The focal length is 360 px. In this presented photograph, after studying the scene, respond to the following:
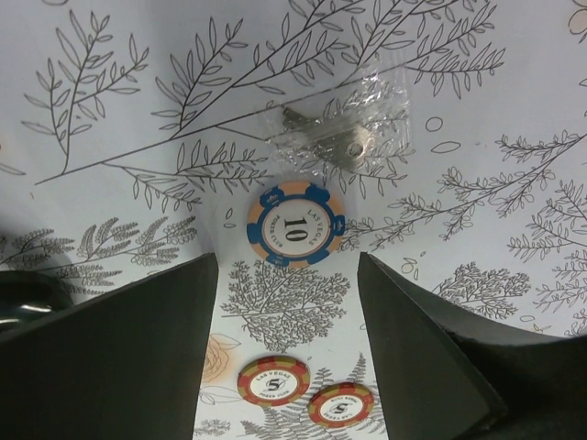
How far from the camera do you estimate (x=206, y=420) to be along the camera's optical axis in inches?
8.31

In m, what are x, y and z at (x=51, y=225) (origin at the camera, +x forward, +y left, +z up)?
(0.137, 0.093, -0.001)

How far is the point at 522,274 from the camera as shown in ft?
0.579

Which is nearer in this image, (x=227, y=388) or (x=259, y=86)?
(x=259, y=86)

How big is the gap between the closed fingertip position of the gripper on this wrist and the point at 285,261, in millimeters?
5

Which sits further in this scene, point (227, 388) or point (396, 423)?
point (227, 388)

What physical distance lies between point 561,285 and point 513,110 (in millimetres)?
107

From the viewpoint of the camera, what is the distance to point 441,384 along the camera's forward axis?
2.73 inches

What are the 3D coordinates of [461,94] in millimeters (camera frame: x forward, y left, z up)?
(128, -61, 45)

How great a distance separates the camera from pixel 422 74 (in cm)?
12.3

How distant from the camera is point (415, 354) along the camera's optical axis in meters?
0.084

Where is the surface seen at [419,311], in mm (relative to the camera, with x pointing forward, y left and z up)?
(87, -31, -22)

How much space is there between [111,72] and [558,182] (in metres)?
0.177

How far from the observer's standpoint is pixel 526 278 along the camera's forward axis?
17.8 cm

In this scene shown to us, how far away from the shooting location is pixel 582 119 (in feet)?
0.452

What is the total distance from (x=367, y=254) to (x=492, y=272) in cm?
7.4

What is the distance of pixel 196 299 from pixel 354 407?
14.8 centimetres

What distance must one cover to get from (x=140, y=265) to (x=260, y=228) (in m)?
0.054

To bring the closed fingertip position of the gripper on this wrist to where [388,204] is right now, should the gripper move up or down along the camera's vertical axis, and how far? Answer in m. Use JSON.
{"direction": "up", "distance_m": 0.024}

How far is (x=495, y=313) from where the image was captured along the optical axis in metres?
0.189

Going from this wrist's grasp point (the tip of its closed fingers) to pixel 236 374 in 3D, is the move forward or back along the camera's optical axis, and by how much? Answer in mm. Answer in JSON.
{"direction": "forward", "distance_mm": 43}

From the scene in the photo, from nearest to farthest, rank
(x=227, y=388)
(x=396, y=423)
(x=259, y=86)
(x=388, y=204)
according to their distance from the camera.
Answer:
(x=396, y=423) → (x=259, y=86) → (x=388, y=204) → (x=227, y=388)

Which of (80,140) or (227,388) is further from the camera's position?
(227,388)

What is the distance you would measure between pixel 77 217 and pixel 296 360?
0.126 meters

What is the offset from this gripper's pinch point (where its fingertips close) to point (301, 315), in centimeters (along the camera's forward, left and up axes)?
(2.6, -0.7, -2.8)

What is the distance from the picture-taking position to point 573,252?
0.566ft

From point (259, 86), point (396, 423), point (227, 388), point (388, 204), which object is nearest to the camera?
point (396, 423)
